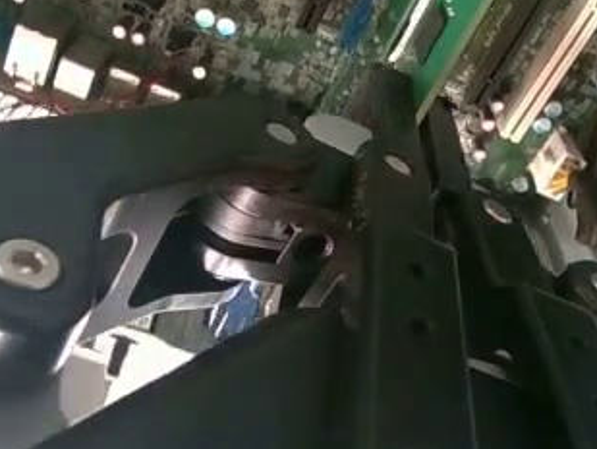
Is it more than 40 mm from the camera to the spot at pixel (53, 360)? yes
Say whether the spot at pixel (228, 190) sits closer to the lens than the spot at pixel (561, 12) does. yes
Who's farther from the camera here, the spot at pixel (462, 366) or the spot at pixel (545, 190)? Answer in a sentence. The spot at pixel (545, 190) is farther.
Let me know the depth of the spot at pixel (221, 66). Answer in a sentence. The depth is 337 mm.
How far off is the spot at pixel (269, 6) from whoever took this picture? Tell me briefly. Approximately 319 mm.
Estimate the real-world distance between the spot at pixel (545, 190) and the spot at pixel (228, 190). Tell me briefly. ~256 mm
